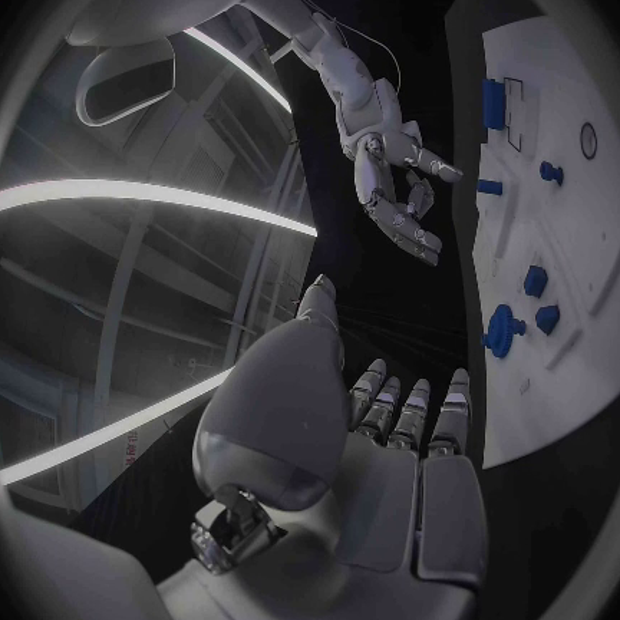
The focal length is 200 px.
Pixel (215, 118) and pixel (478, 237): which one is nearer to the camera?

Pixel (478, 237)

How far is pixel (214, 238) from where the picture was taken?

2.20 m

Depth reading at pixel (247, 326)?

2.37 m

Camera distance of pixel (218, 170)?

2.28 m

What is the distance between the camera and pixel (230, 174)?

2.40 m

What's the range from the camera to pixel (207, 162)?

2.16 m

